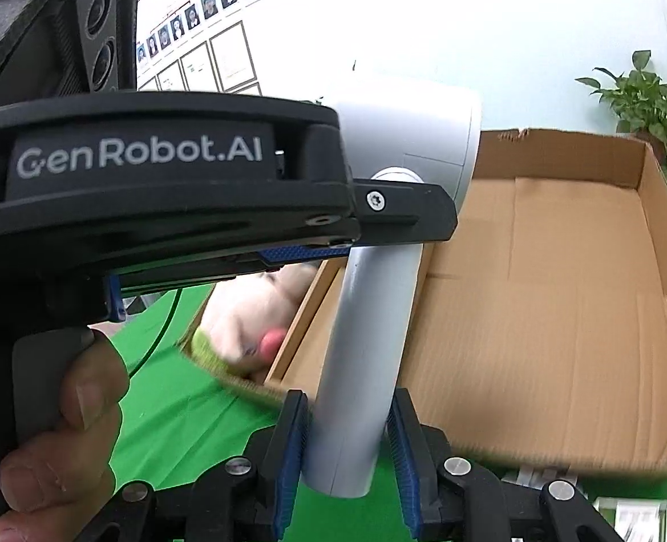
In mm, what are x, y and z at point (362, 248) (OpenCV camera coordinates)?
(8, -7, 104)

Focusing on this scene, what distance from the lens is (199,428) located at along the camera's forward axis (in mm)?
314

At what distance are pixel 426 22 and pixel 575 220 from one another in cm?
103.4

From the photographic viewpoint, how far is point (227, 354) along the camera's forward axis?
277 millimetres

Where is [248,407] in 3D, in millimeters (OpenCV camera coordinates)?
(-87, 136, 328)

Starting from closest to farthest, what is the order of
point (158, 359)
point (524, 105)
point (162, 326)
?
point (158, 359) → point (162, 326) → point (524, 105)

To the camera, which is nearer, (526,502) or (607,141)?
(526,502)

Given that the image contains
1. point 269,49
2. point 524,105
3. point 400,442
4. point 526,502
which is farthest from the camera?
point 269,49

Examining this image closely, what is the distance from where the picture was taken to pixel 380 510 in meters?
0.21

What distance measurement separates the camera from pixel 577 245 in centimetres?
30.1

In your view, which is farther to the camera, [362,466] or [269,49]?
[269,49]

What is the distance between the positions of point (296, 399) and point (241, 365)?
203mm

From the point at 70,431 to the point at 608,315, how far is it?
360 millimetres

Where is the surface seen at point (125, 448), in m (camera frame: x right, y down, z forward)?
(-0.235, 0.189, 0.302)

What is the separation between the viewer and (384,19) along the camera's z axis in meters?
1.02

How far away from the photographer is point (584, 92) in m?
0.82

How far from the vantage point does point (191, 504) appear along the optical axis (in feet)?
0.19

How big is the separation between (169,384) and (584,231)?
1.698ft

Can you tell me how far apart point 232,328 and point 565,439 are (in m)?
0.28

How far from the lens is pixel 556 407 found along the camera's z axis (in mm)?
216

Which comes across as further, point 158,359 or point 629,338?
point 158,359

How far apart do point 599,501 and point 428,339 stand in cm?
20.4

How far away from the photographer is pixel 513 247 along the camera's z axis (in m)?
0.33
